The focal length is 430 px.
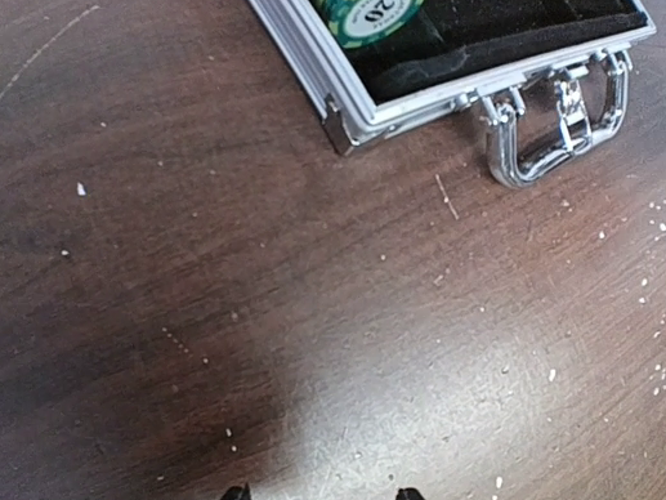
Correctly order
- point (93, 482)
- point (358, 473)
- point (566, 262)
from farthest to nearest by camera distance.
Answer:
point (566, 262)
point (358, 473)
point (93, 482)

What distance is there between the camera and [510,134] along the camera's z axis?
0.14 meters

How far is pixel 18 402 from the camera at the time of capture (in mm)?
111

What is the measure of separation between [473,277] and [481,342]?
0.081ft

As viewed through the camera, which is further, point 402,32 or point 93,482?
point 402,32

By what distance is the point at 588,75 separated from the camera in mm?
197

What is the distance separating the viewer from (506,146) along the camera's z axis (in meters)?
0.15

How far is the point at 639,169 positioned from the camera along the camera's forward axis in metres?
0.20

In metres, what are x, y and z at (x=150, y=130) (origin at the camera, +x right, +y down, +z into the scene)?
(-0.062, -0.041, 0.136)

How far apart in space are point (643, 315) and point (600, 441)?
0.226 feet

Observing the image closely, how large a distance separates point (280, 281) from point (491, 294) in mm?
81

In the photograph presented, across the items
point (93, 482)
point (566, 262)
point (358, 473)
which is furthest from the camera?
point (566, 262)

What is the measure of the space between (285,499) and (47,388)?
8.9cm

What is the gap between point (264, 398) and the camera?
0.437 feet

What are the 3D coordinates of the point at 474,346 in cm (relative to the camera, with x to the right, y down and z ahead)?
(5.4, 3.6, 15.5)

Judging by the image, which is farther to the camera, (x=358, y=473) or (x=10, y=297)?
(x=358, y=473)

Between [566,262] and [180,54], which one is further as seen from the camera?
[566,262]

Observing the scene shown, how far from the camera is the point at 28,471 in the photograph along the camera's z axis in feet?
0.35

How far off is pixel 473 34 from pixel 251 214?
12.6cm

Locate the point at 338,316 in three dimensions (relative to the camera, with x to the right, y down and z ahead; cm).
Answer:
(0.2, 2.2, 14.3)

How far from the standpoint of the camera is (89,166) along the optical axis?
128 millimetres

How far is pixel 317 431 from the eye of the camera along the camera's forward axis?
136 millimetres

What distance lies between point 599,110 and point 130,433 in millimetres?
258
